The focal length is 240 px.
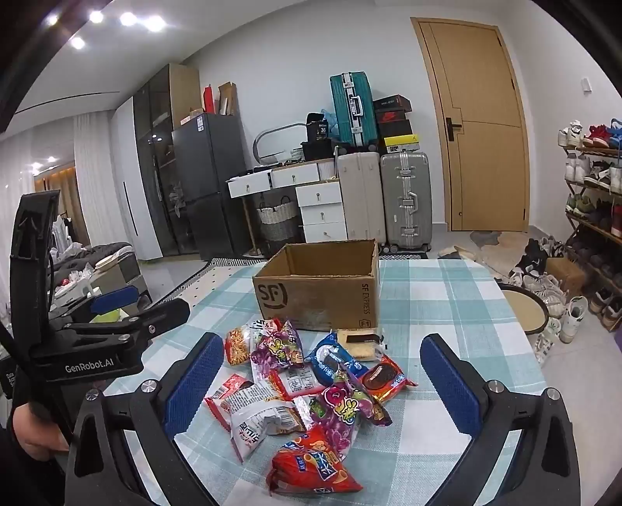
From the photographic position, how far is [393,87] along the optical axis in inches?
65.09

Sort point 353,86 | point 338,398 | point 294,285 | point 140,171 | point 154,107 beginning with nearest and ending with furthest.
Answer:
point 338,398, point 294,285, point 353,86, point 154,107, point 140,171

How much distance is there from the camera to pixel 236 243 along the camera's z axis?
228.3 cm

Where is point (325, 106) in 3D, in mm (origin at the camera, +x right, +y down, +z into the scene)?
(30, -1559, 1896)

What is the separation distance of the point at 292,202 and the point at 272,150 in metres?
0.680

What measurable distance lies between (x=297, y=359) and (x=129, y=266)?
1.972m

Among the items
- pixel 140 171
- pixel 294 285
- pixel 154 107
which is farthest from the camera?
pixel 140 171

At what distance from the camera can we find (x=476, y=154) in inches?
67.13

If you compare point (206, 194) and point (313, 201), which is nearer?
point (313, 201)

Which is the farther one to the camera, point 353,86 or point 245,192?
point 245,192

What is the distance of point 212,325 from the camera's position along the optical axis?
46.4cm

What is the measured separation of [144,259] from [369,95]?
361.6 cm

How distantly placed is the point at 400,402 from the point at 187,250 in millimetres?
2987

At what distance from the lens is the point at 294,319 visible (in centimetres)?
40.2

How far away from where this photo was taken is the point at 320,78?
5.810 feet

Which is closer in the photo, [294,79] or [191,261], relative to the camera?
[294,79]

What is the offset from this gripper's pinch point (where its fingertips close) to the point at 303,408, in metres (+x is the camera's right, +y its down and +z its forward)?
(-0.021, 0.114, 0.098)

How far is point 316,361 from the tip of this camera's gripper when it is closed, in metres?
0.172

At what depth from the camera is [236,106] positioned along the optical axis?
6.781ft

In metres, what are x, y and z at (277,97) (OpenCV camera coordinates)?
(-0.457, -1.765, 1.946)

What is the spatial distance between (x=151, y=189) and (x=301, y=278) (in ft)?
10.136

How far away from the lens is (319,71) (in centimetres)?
173.3

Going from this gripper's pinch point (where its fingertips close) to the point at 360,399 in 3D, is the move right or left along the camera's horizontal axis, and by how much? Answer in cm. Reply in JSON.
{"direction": "right", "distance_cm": 3.6}

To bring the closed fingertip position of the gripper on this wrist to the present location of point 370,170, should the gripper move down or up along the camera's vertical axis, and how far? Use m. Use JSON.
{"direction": "up", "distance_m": 0.762}

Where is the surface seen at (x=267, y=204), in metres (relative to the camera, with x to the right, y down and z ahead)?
(-0.584, -0.695, 2.456)

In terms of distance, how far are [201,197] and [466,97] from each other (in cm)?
277.5

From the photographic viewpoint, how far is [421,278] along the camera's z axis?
0.500 m
